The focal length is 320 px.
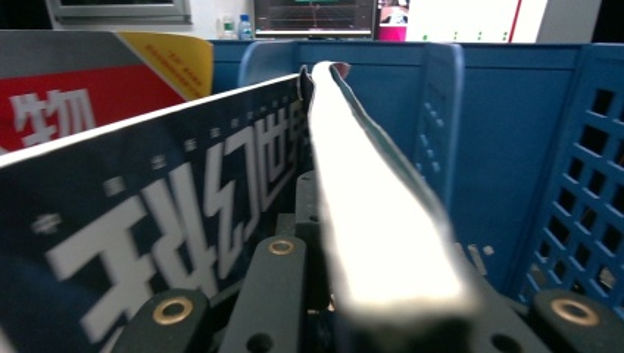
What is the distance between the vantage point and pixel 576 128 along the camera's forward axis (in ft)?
0.576

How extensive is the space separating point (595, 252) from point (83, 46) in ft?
0.831

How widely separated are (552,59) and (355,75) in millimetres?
110

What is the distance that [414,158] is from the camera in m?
0.206

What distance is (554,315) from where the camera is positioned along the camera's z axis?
0.057 m

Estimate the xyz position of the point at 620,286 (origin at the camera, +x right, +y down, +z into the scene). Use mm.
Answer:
(135, 48, 139)

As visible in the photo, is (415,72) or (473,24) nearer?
(415,72)

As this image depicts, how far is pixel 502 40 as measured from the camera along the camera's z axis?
142.3 cm

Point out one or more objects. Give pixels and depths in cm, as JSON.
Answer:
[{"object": "red cover", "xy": [66, 94], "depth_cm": 13.2}]

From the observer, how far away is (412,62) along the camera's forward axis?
190 millimetres

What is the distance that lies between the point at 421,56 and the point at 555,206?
11.9cm

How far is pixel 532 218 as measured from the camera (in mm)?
209

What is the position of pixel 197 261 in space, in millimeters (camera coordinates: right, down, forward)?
(-31, 23, 87)

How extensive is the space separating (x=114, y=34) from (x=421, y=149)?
16.8 cm

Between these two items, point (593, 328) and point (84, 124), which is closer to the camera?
point (593, 328)

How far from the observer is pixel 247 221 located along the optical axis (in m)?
0.121

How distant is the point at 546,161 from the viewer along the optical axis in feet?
0.646

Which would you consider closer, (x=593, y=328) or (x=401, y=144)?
(x=593, y=328)
